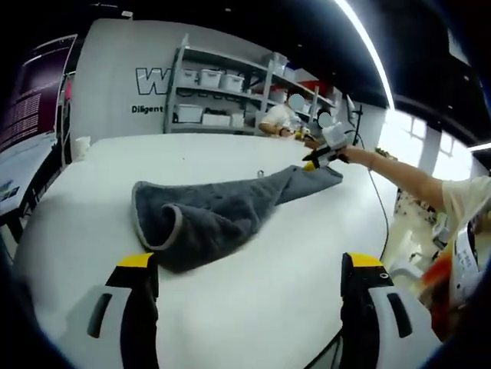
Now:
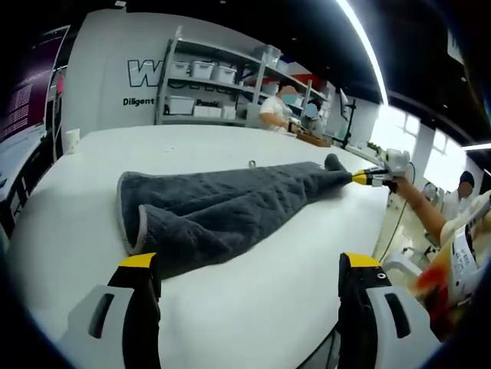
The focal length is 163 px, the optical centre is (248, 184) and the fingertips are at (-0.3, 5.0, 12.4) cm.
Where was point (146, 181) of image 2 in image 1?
[158, 192]
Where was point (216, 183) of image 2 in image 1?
[227, 194]
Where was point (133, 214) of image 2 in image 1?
[149, 222]
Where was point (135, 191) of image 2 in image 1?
[149, 200]
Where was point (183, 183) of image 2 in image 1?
[195, 194]
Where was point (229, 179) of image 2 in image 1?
[238, 190]
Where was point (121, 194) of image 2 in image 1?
[136, 204]
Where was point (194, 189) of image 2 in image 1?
[206, 200]
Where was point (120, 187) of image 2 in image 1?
[135, 196]
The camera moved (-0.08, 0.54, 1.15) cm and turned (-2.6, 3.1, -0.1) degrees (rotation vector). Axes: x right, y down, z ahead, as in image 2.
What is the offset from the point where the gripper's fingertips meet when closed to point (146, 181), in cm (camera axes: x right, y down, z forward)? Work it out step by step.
In image 1: (158, 192)
Lens distortion: too large to triangulate
Depth ≈ 26.8 cm
Right of the camera ≈ -19.7 cm
Down from the camera ≈ -0.5 cm
From the fingertips = (right, down, depth) − fingertips = (-19.7, -0.5, 26.8) − (-0.3, 5.0, 12.4) = (-19.4, -5.5, 14.4) cm
Between the fingers? no
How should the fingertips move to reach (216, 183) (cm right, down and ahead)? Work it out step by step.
In image 1: (227, 194)
Lens distortion: small
With the camera's turn undone = (227, 194) rotated by (2.6, -3.1, 0.1) degrees = (218, 187)
Parallax in y = 187 − 183 = 4 px, too small to triangulate
Depth ≈ 33.3 cm
Right of the camera = (x − centre x) × depth / focal length = (216 − 248) × 33.3 / 163 = -6.5 cm
Down from the camera = (y − centre y) × depth / focal length = (183 − 184) × 33.3 / 163 = -0.2 cm
From the fingertips = (right, down, depth) − fingertips = (-6.5, -0.2, 33.3) − (-0.3, 5.0, 12.4) = (-6.2, -5.2, 20.9) cm
Between the fingers? no
